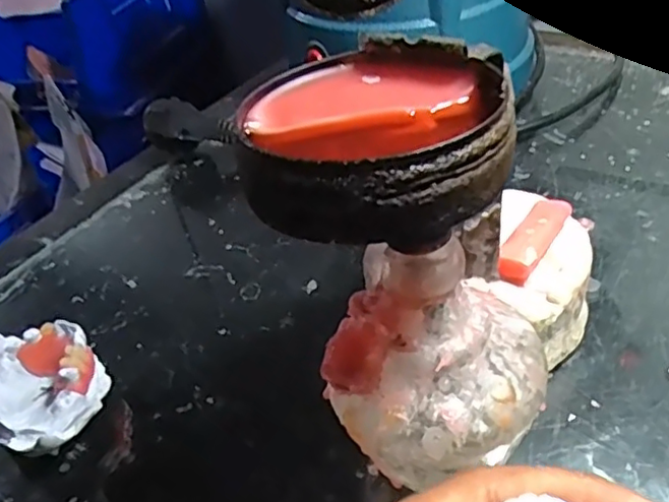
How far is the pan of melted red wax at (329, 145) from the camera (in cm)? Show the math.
Edge pixels: (144, 128), (515, 145)
True span ≈ 10.5 cm
Span in pixels = √((515 - 144)² + (145 - 128)²) = 371 px
Focal length ≈ 650 px
Depth = focal length × true span / span in pixels = 650 × 10.5 / 371 = 18.4 cm
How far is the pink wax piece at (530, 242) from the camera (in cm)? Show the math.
Edge pixels: (560, 199), (503, 280)
True span ≈ 4.2 cm
Span in pixels = √((560 - 503)² + (280 - 199)²) = 99 px
Depth = focal length × true span / span in pixels = 650 × 4.2 / 99 = 27.6 cm
